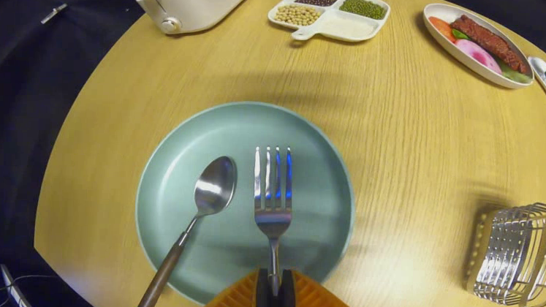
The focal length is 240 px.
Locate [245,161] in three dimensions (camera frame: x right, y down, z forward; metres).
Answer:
(-0.025, 0.008, 0.224)

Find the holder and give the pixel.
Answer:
(525, 252)

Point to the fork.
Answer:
(273, 195)

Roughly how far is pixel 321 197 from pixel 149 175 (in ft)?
0.55

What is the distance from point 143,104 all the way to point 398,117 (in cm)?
32.2

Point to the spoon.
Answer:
(193, 223)

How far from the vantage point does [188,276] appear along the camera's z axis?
0.19 metres

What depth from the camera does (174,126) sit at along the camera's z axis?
268 millimetres

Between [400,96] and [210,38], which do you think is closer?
[400,96]

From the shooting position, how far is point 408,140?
0.21 m

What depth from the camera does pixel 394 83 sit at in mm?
238

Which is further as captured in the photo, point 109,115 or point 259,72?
point 109,115

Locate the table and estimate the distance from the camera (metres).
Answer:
(426,128), 0.209 metres

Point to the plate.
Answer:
(171, 159)

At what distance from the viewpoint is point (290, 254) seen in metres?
0.18

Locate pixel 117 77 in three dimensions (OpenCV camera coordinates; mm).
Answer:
(-285, -172, 355)

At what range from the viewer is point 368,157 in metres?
0.21

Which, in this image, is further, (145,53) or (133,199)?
(145,53)

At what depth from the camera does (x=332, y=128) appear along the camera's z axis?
22.8 cm

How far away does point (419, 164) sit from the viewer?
0.20 meters

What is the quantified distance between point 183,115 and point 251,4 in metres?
0.29

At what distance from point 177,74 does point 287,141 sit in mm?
212
